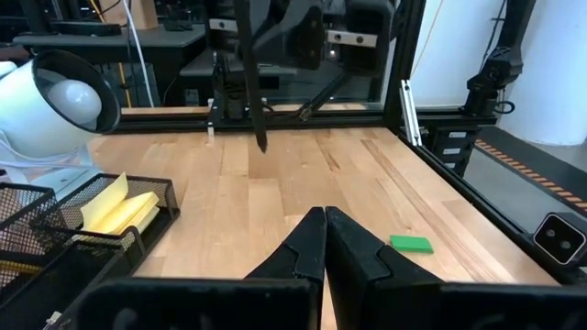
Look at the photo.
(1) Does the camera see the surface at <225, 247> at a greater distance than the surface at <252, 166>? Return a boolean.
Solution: False
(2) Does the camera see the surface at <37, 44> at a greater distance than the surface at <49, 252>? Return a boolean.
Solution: True
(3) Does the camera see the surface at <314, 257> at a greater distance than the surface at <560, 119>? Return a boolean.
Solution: False
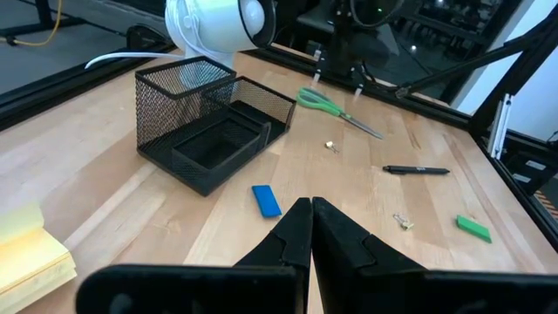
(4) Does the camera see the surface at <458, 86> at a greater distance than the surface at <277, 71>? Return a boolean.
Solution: True
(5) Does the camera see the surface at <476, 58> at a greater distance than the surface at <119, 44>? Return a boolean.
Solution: False
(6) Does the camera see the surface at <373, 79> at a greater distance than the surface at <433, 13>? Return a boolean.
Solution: False
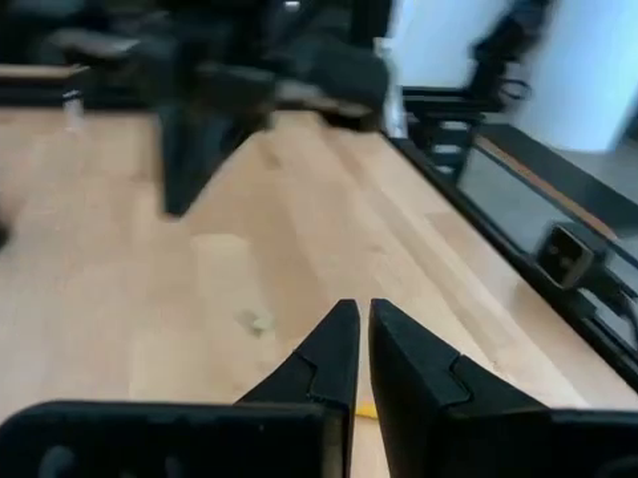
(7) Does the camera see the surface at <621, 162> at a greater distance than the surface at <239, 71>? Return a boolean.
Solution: True
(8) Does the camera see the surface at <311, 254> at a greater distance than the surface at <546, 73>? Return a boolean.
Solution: False
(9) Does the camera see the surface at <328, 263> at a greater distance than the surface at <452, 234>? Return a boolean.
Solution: False
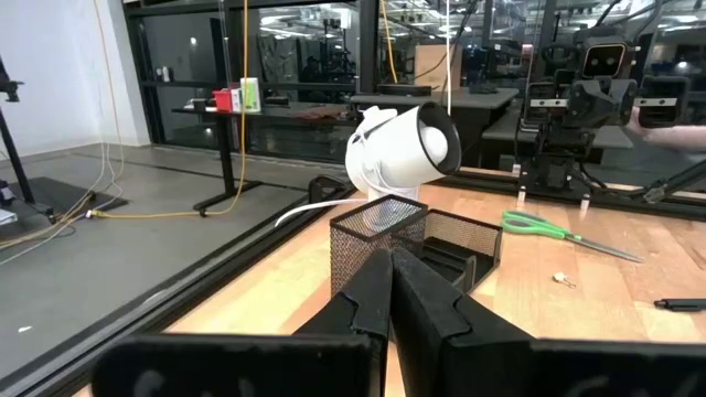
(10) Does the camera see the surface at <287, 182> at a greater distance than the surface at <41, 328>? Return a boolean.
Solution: True
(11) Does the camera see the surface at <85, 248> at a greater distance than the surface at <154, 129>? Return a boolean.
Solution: False
